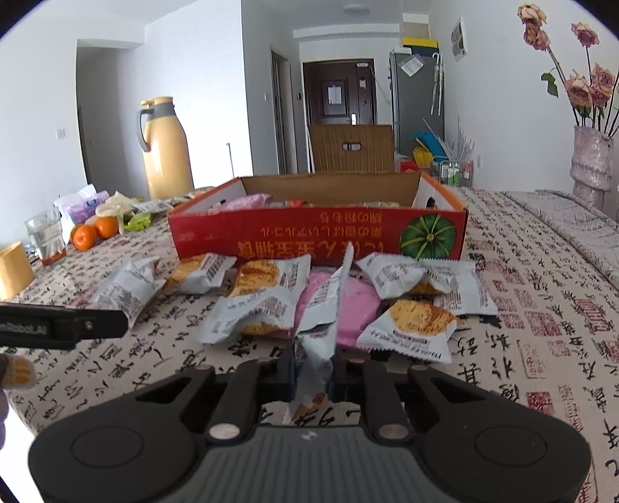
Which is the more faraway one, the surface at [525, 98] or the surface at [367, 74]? surface at [367, 74]
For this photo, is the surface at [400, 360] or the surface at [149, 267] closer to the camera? surface at [400, 360]
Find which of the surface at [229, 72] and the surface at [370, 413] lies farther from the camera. surface at [229, 72]
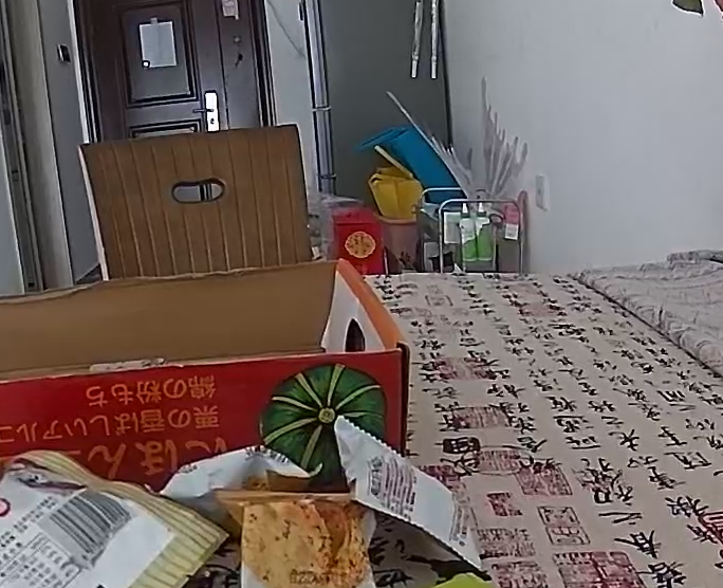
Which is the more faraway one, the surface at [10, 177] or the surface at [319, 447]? surface at [10, 177]
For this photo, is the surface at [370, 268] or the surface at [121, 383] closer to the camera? surface at [121, 383]
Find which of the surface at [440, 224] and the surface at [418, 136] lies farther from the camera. surface at [418, 136]
